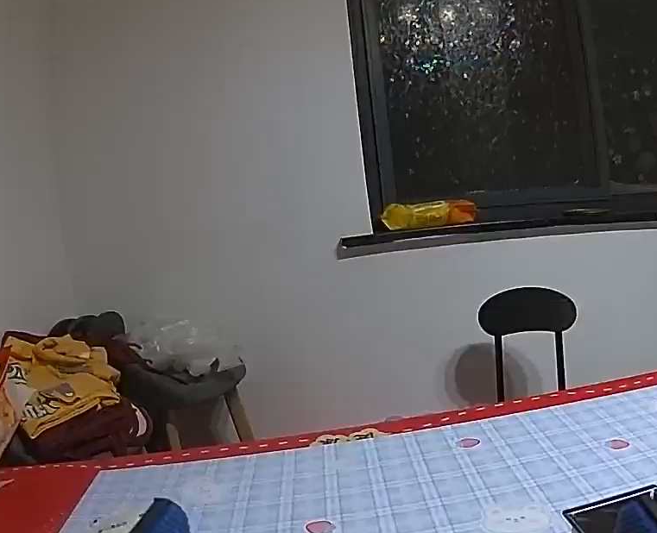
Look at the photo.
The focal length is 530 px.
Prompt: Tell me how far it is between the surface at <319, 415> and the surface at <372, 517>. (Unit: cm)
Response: 97.3

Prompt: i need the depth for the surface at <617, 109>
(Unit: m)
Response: 1.513

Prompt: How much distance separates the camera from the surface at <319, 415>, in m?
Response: 1.435

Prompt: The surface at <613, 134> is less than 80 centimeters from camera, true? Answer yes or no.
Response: no

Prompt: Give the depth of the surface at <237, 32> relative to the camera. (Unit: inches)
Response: 53.0

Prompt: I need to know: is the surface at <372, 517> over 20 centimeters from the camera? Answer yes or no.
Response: yes

